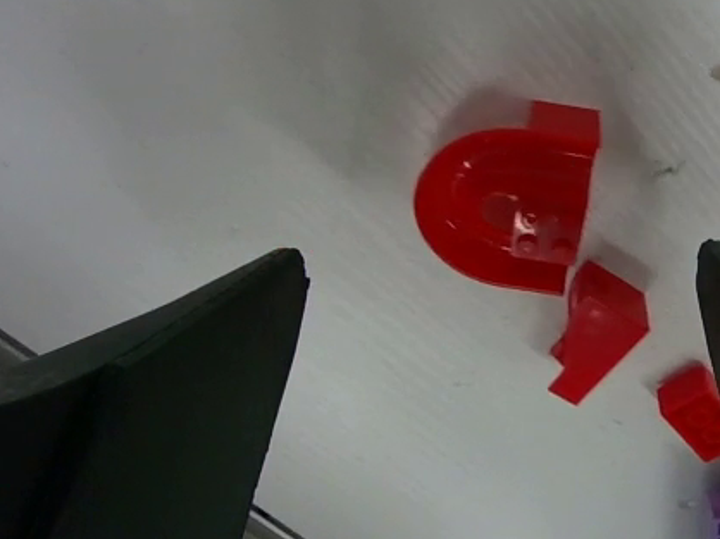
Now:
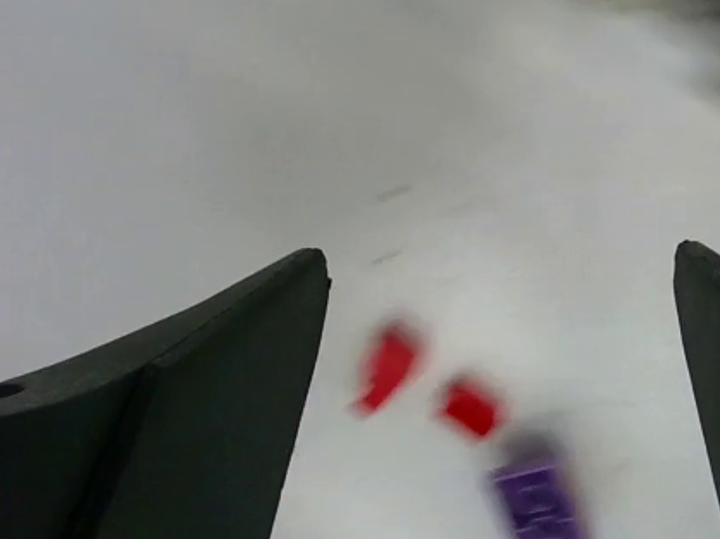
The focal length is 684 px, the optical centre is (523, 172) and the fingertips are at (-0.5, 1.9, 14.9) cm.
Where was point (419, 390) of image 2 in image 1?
[631, 373]
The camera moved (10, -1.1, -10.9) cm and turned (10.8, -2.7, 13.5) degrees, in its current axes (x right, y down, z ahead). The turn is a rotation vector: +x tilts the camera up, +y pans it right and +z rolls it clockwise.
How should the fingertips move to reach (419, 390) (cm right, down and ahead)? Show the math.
Same point in image 1: (631, 373)
Lens distortion: small
Corrected for the turn = (631, 373) rotated by (-10.8, 2.7, -13.5) degrees = (737, 486)
Parallax in x = 737 - 419 = 318 px
Pixels from centre = 737 - 523 = 214 px
Depth = (focal length * move right - pixels from centre * move ahead) / parallax = (684 * 10 - 214 * (-10.9)) / 318 = (6840 - (-2332.6)) / 318 = 9172.6 / 318 = 28.8 cm
Right of the camera = (x - centre x) * depth / focal length = (419 - 523) * 28.8 / 684 = -4.4 cm
Down from the camera = (y - centre y) * depth / focal length = (390 - 172) * 28.8 / 684 = 9.2 cm
Offset = (right, down, depth) - fingertips = (-4.4, 9.2, 28.8) - (-0.5, 1.9, 14.9) = (-3.9, 7.3, 13.9) cm
Would closing now pinch that exact spot? no
